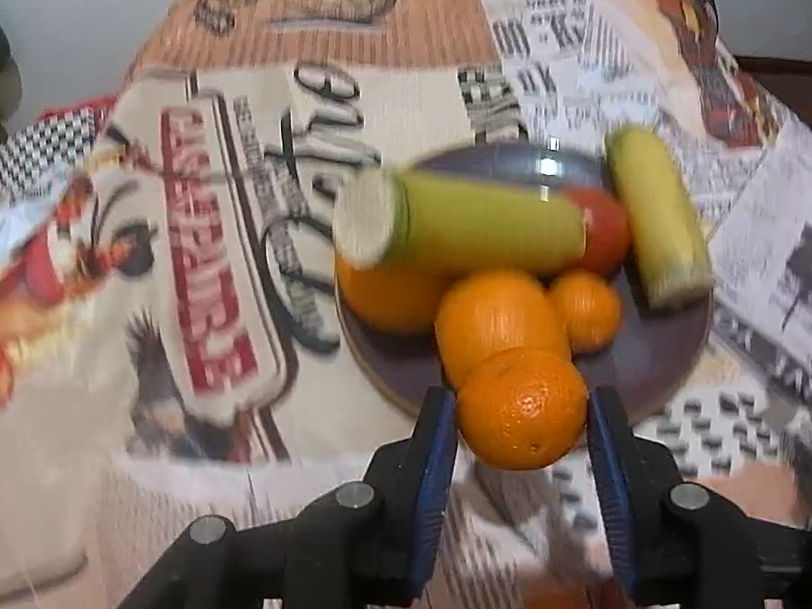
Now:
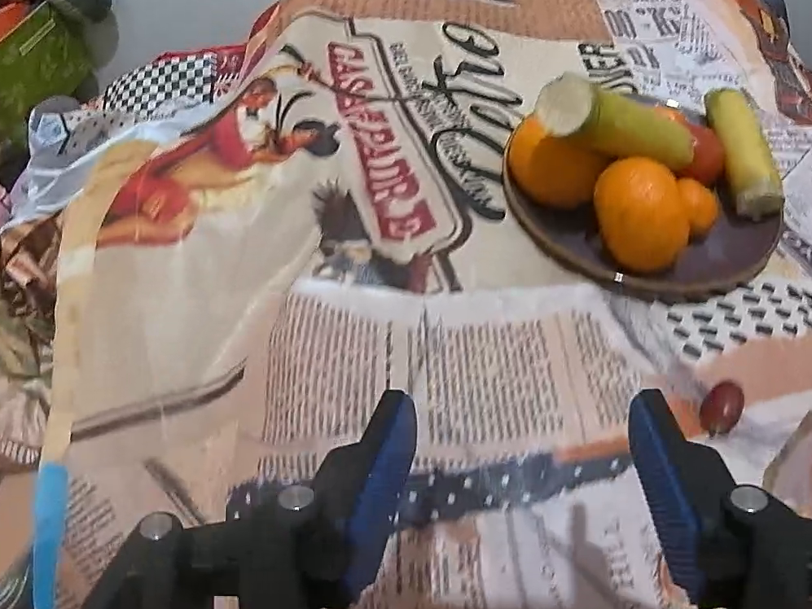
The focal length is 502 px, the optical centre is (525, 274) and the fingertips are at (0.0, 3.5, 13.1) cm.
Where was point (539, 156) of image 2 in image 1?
[356, 283]
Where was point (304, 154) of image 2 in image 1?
[117, 276]
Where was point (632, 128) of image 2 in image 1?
[474, 232]
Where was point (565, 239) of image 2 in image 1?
[413, 377]
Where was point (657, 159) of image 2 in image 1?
[520, 267]
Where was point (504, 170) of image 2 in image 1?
[335, 281]
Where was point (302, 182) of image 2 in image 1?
[115, 317]
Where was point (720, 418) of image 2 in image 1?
out of view
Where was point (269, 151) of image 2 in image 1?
[81, 279]
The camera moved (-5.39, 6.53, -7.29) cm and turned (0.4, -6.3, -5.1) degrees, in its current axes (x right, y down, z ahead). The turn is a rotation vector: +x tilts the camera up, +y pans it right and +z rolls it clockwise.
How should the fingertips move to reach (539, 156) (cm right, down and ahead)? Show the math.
Same point in image 1: (356, 283)
Lens distortion: small
With the camera's turn undone = (356, 283) rotated by (-0.4, 6.3, 5.1) degrees = (415, 274)
Disparity in x = 415 - 539 = -124 px
Pixels from centre = 415 - 525 = -110 px
Depth = (focal length × move right - pixels from centre × move ahead) / disparity = (502 × (-5.39) - (-110) × (-7.29)) / (-124) = (-2705.78 - 801.9) / (-124) = -3507.68 / (-124) = 28.3 cm
Right of the camera = (x - centre x) × depth / focal length = (539 - 525) × 28.3 / 502 = 0.8 cm
Down from the camera = (y - centre y) × depth / focal length = (156 - 274) × 28.3 / 502 = -6.7 cm
From the fingertips = (right, down, depth) - fingertips = (0.8, -6.7, 28.3) - (0.0, 3.5, 13.1) = (0.8, -10.2, 15.2) cm
Between the fingers? no
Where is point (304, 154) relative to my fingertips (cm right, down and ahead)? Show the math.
Same point in image 1: (117, 276)
Lens distortion: too large to triangulate
Estimated depth ≈ 31.0 cm
Right of the camera ≈ -15.0 cm
Down from the camera ≈ -8.1 cm
From the fingertips = (right, down, depth) - fingertips = (-15.0, -8.1, 31.0) - (0.0, 3.5, 13.1) = (-15.0, -11.6, 17.9) cm
Between the fingers? no
